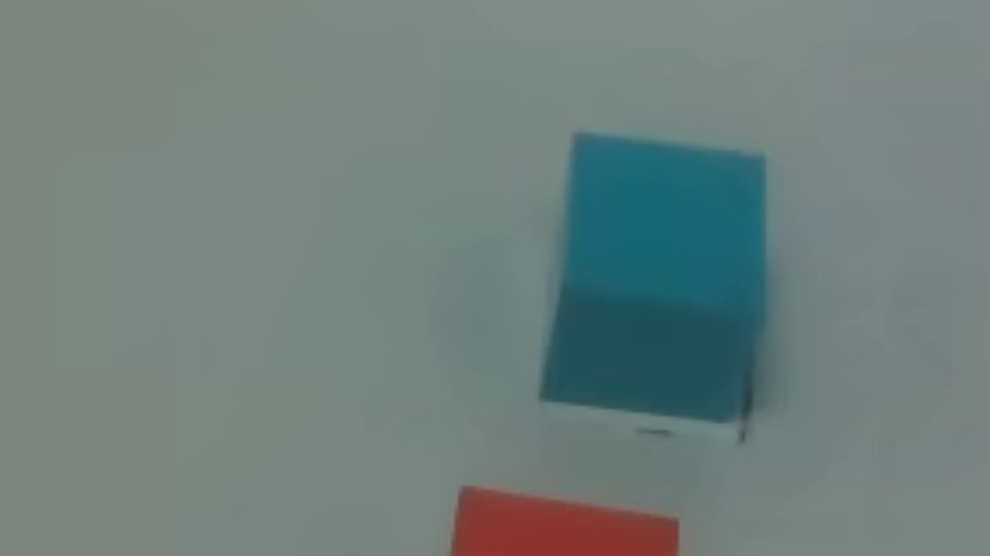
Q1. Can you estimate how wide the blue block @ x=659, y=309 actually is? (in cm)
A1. 3.9

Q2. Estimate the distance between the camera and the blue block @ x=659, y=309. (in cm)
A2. 40.0

